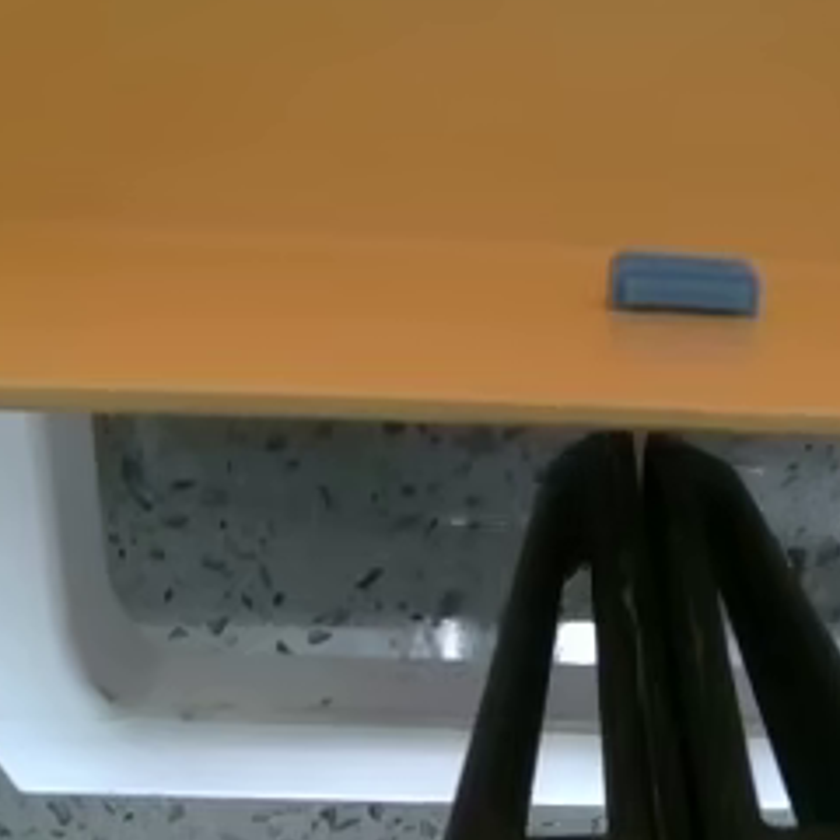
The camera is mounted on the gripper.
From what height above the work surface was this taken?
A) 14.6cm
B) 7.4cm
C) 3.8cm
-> A
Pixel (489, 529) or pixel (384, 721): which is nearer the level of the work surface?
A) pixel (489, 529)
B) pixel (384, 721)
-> A
